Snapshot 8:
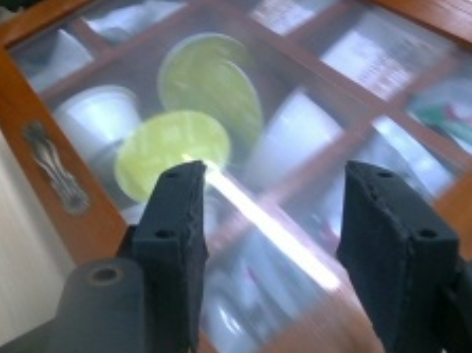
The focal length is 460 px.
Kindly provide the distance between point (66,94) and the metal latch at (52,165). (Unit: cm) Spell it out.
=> Five centimetres.
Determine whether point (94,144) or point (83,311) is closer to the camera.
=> Point (83,311).
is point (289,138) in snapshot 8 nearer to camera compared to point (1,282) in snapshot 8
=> Yes.
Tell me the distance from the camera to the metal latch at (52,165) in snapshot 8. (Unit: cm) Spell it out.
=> Nineteen centimetres.
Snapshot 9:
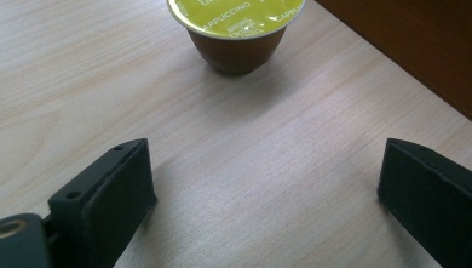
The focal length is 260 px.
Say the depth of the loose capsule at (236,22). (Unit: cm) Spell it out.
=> Nine centimetres.
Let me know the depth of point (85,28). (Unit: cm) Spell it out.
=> Fifteen centimetres.
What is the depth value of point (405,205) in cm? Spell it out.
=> Eight centimetres.
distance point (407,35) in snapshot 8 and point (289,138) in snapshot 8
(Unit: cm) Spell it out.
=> Eight centimetres.
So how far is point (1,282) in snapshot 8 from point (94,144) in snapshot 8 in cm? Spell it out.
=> Nine centimetres.
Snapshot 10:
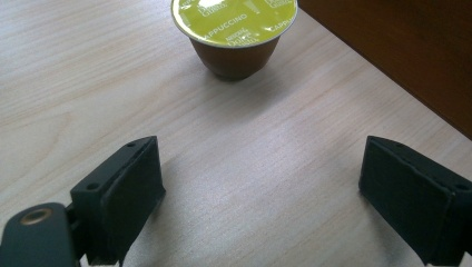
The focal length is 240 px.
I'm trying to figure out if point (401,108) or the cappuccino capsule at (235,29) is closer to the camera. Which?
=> The cappuccino capsule at (235,29).
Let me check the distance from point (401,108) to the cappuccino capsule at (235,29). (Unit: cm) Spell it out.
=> Nine centimetres.
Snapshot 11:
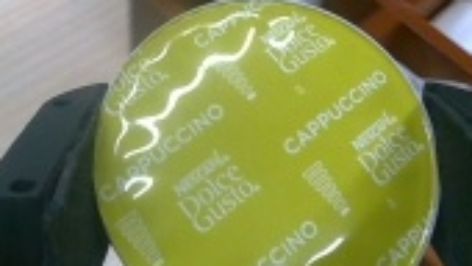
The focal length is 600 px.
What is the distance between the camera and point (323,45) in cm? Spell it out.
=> Nine centimetres.
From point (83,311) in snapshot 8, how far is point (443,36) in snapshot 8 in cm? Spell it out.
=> Nineteen centimetres.
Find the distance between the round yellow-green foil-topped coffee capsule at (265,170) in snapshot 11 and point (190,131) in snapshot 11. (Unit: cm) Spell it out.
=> One centimetre.
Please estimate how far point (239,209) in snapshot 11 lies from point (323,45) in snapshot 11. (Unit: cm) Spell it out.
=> Three centimetres.
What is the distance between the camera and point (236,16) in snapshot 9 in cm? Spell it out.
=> Ten centimetres.
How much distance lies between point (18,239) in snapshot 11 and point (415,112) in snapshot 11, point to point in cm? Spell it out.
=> Five centimetres.
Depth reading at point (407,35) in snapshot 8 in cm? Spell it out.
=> Twenty-one centimetres.
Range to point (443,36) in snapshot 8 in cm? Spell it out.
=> Twenty centimetres.
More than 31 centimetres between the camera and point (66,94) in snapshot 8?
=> No.
